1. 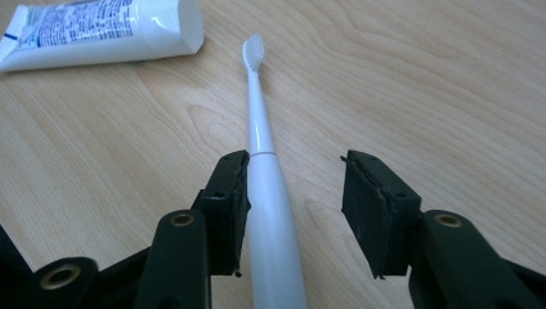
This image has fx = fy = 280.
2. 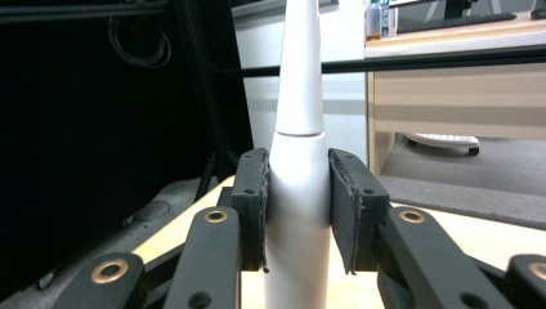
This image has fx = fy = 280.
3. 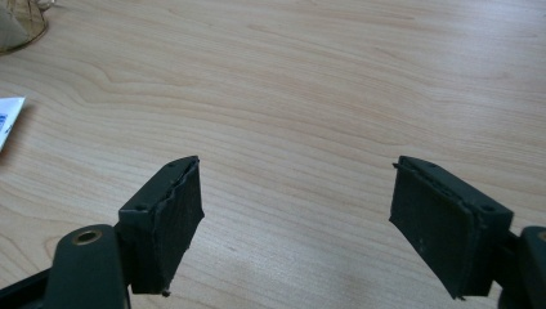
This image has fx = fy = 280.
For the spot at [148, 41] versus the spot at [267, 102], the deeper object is the spot at [148, 41].
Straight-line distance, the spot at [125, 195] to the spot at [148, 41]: 15.6 cm.
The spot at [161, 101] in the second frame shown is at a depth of 139.1 cm.
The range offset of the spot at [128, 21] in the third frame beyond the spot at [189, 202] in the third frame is 18.7 cm.
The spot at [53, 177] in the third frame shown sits 17.2 cm from the camera.
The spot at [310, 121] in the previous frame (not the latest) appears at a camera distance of 9.0 cm.
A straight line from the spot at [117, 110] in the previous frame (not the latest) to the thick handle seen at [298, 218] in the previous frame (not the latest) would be 132.8 cm long.
